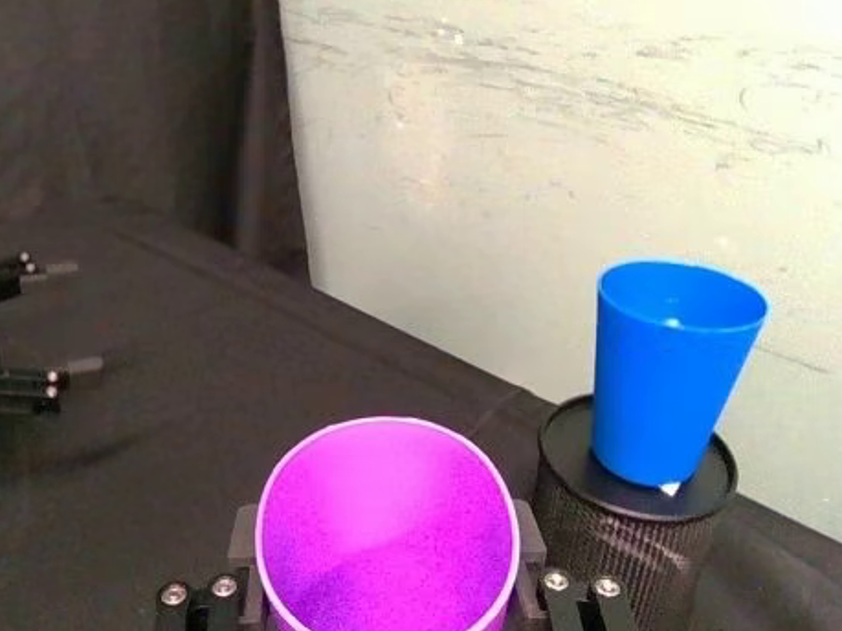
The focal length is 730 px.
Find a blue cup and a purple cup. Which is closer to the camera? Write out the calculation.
Blue cup: pixel (664, 340), depth: about 26.6 cm
Purple cup: pixel (387, 532), depth: about 17.2 cm
Comparison: 17.2 < 26.6
Closer: purple cup
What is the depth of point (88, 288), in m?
0.68
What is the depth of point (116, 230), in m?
0.80
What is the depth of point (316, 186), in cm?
107.2
